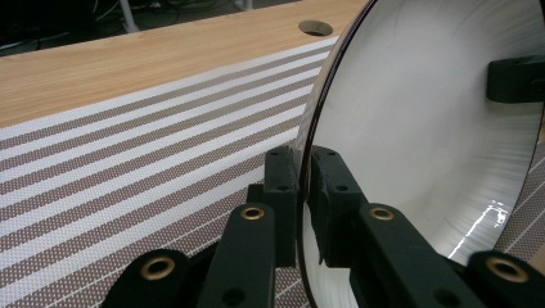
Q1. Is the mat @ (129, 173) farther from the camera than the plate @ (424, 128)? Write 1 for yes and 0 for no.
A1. 1

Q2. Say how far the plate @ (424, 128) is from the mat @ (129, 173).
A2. roughly 20.5 cm

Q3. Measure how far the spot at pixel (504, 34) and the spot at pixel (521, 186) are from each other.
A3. roughly 9.5 cm

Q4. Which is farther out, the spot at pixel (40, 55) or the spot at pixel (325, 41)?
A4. the spot at pixel (325, 41)

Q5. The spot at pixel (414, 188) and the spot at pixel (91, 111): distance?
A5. roughly 26.8 cm

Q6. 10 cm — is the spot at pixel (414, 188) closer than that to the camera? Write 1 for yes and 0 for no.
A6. 0

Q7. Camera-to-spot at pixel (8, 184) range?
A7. roughly 19.5 cm

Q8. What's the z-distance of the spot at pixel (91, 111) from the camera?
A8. roughly 24.9 cm

